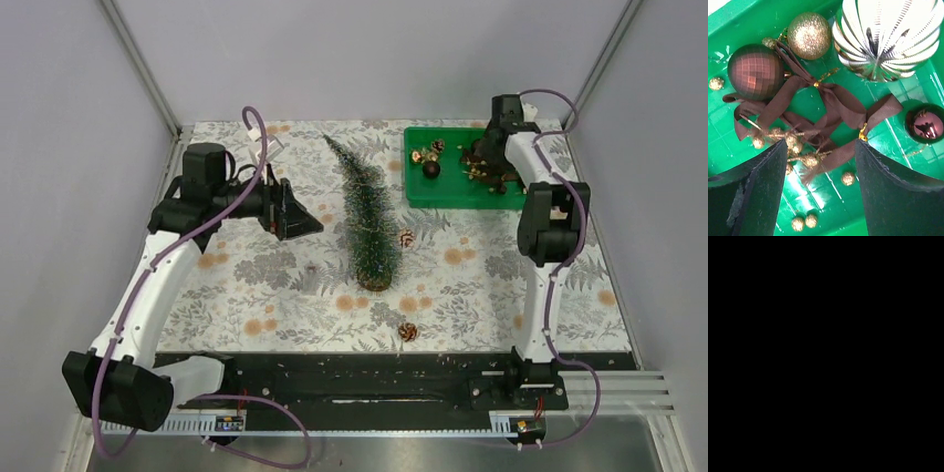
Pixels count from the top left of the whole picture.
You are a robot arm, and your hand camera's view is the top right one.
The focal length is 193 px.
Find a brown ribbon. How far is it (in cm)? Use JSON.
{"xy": [830, 110], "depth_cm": 18.5}
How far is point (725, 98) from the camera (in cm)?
18.2
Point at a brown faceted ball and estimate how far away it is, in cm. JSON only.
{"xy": [756, 71], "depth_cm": 15.1}
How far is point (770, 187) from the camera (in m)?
0.10
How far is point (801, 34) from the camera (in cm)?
14.9
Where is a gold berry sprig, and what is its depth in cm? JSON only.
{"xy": [793, 144], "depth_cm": 18.4}
